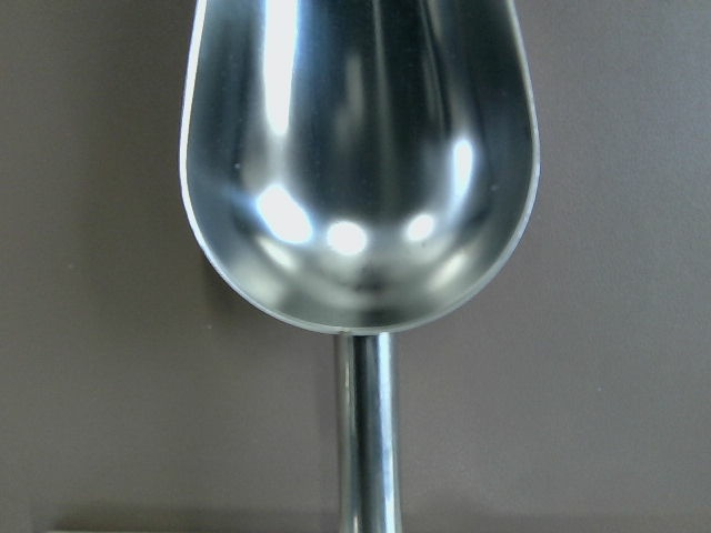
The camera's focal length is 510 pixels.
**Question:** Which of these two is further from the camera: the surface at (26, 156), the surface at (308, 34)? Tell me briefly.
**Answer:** The surface at (26, 156) is farther.

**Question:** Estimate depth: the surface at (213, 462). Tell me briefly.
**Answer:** Close to 20.4 cm.

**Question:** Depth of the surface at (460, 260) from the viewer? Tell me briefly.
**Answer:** Roughly 14.6 cm.

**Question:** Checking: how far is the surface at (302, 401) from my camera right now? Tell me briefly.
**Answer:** I'd estimate 19.8 cm.

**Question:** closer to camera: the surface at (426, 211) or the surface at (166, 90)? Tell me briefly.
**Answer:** The closer one is the surface at (426, 211).

